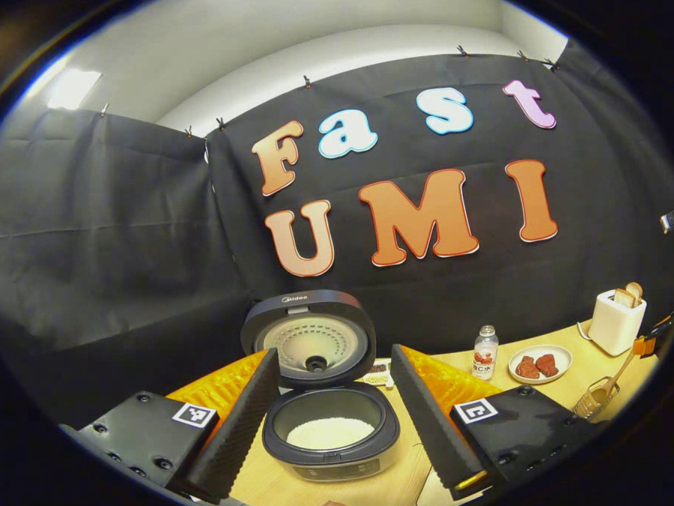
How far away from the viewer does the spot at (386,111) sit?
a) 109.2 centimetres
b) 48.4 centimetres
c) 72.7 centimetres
c)
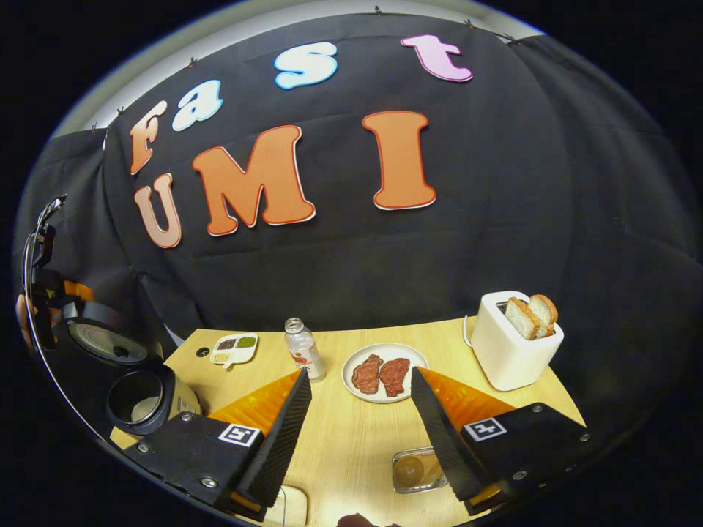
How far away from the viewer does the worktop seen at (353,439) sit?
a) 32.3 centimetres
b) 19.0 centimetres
a)
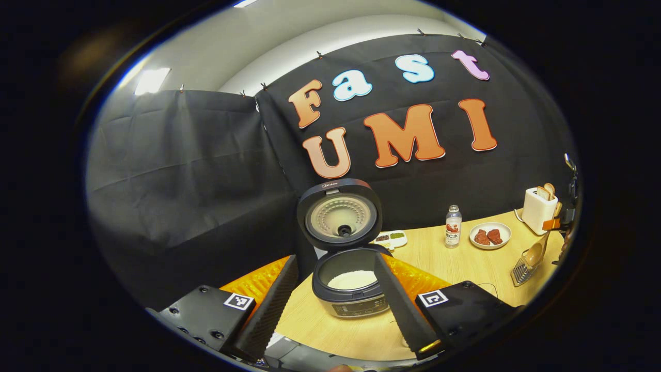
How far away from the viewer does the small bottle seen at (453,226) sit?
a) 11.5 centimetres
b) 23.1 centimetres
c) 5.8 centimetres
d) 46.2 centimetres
d)
